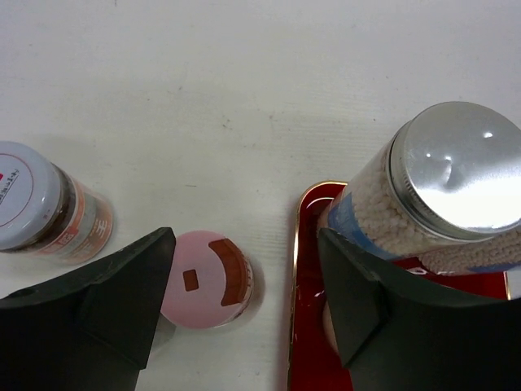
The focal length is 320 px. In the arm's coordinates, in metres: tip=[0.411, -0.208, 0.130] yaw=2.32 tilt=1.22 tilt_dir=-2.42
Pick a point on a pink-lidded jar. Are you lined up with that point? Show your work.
Pink-lidded jar: pixel (203, 278)
Spot straight below the gripper: (238, 267)
Error right in the image ≈ -0.018 m
Error up in the image ≈ -0.018 m
Image right, in the arm's axes = (cos(yaw), sin(yaw)) = (cos(2.32), sin(2.32)) = (-0.681, 0.732)
Image up, in the arm's axes = (-sin(yaw), cos(yaw)) = (-0.732, -0.681)
Move = error right * image right + error up * image up = -0.018 * (-0.681, 0.732) + (-0.018) * (-0.732, -0.681) = (0.025, -0.001) m
New position = tip + move = (0.411, -0.208) + (0.025, -0.001) = (0.436, -0.209) m
Distance to move = sqrt(0.025^2 + (-0.001)^2) = 0.025 m
Lined up (within 0.02 m)? 0.025 >= 0.02, so no
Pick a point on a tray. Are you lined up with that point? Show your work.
Tray: pixel (305, 326)
Spot straight below the gripper: (238, 267)
Error right in the image ≈ 0.052 m
Error up in the image ≈ -0.046 m
Image right, in the arm's axes = (cos(yaw), sin(yaw)) = (cos(2.32), sin(2.32)) = (-0.681, 0.732)
Image up, in the arm's axes = (-sin(yaw), cos(yaw)) = (-0.732, -0.681)
Move = error right * image right + error up * image up = 0.052 * (-0.681, 0.732) + (-0.046) * (-0.732, -0.681) = (-0.002, 0.069) m
New position = tip + move = (0.411, -0.208) + (-0.002, 0.069) = (0.409, -0.139) m
Distance to move = sqrt((-0.002)^2 + 0.069^2) = 0.069 m
Lined up (within 0.02 m)? 0.069 >= 0.02, so no
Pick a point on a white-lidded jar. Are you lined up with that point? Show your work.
White-lidded jar: pixel (41, 208)
Spot straight below the gripper: (238, 267)
Error right in the image ≈ -0.110 m
Error up in the image ≈ 0.019 m
Image right, in the arm's axes = (cos(yaw), sin(yaw)) = (cos(2.32), sin(2.32)) = (-0.681, 0.732)
Image up, in the arm's axes = (-sin(yaw), cos(yaw)) = (-0.732, -0.681)
Move = error right * image right + error up * image up = -0.110 * (-0.681, 0.732) + 0.019 * (-0.732, -0.681) = (0.061, -0.093) m
New position = tip + move = (0.411, -0.208) + (0.061, -0.093) = (0.472, -0.301) m
Distance to move = sqrt(0.061^2 + (-0.093)^2) = 0.111 m
Lined up (within 0.02 m)? 0.111 >= 0.02, so no
